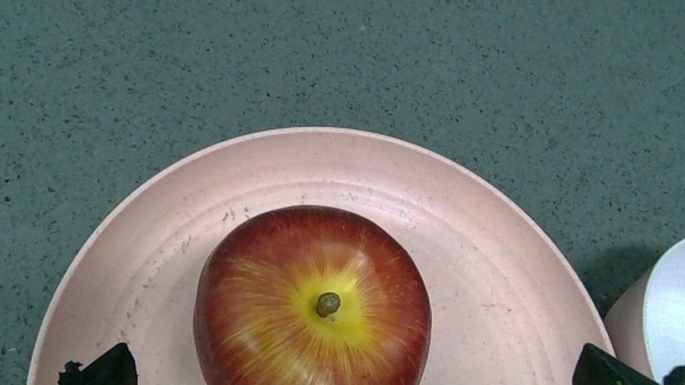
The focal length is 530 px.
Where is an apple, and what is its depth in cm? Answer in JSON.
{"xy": [312, 311], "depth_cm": 15.0}
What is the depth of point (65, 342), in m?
0.186
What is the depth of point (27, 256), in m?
0.221
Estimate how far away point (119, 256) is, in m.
0.205
